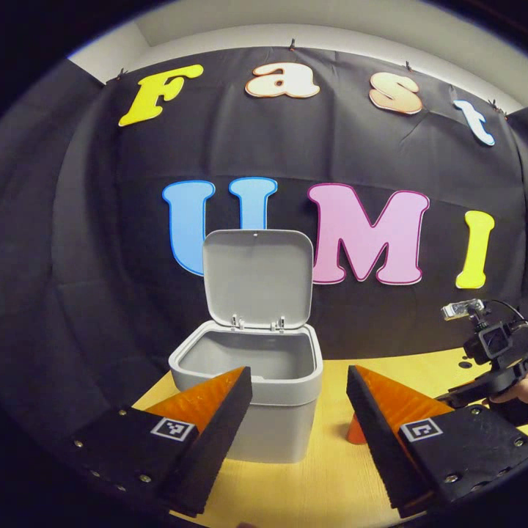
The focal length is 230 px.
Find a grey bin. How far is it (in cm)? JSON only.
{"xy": [257, 334], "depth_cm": 42.6}
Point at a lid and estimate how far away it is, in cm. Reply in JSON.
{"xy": [257, 259], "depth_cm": 40.2}
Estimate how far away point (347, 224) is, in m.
0.63
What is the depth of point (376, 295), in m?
0.68
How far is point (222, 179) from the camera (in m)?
0.59
